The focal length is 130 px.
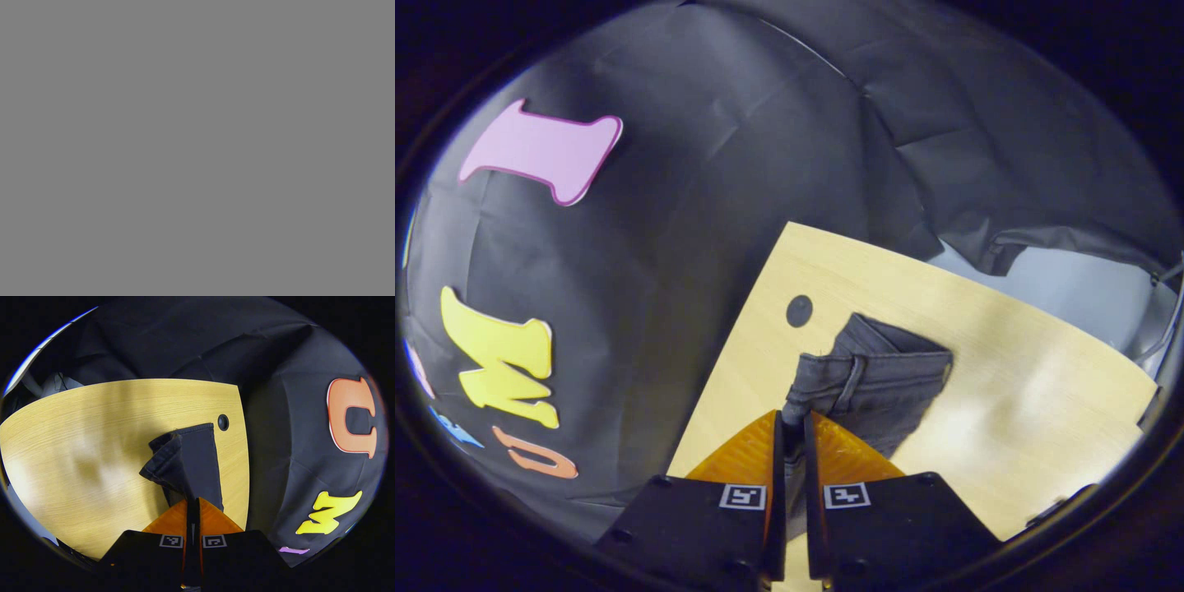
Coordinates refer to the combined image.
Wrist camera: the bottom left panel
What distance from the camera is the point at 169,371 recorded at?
0.603 m

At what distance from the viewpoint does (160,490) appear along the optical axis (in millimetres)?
275

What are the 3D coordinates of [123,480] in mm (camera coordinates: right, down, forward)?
(-143, 81, 218)

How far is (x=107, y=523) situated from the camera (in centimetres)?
17.9

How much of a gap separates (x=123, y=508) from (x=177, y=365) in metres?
0.690

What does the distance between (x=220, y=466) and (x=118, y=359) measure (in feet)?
2.605

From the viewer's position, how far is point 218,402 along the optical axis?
39.9 centimetres

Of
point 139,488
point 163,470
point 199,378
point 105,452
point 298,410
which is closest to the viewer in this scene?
point 163,470

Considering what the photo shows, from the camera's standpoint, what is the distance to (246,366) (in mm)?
432

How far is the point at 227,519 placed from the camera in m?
0.091

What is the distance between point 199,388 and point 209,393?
0.042 metres

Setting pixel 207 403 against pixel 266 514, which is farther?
pixel 266 514

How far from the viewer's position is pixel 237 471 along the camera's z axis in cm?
49.9

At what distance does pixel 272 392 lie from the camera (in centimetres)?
38.2

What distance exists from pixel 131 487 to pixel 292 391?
53.8 cm

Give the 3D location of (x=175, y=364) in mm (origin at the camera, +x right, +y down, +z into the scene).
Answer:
(-108, -453, 537)

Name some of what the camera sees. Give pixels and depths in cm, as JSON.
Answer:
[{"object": "light wooden table", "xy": [90, 432], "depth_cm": 17.1}, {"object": "black cloth wall", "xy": [287, 432], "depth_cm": 38.0}]

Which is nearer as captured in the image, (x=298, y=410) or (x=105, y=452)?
(x=105, y=452)
